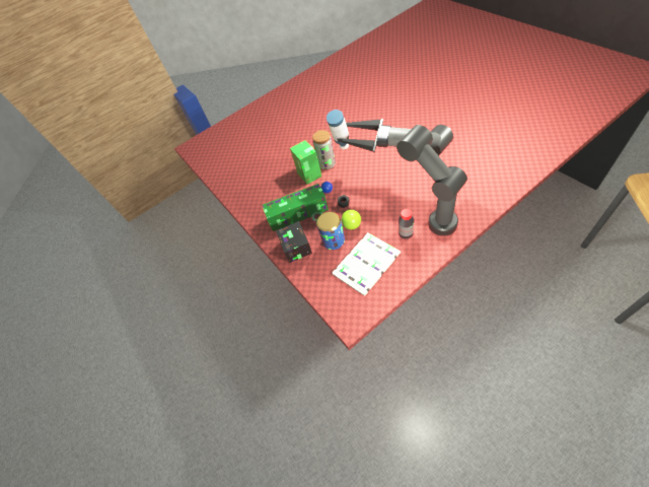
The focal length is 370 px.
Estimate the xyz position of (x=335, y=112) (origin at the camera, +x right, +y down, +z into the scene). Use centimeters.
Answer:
(3.2, -39.6, 110.9)

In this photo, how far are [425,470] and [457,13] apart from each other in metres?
2.09

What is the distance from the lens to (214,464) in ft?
4.93

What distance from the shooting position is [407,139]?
951 millimetres

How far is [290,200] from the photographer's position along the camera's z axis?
1.23 m

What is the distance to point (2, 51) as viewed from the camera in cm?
153.4

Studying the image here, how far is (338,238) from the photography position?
1136mm

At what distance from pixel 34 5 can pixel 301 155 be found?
4.345 ft

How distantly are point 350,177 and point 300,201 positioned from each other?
239mm

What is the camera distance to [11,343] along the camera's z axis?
2.00 meters

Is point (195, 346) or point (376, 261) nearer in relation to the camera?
point (376, 261)

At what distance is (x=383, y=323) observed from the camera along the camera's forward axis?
1719mm

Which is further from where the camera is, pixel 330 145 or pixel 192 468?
pixel 192 468

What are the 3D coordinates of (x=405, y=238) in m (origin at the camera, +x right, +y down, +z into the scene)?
(0.254, -0.014, 1.157)

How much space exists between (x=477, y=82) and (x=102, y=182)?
2.02 m

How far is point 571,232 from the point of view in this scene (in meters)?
1.82

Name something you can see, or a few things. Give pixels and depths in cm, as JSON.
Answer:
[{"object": "box", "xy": [306, 161], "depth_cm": 128.1}, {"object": "bottle", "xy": [406, 224], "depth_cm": 109.8}]

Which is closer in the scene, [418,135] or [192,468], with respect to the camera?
[418,135]
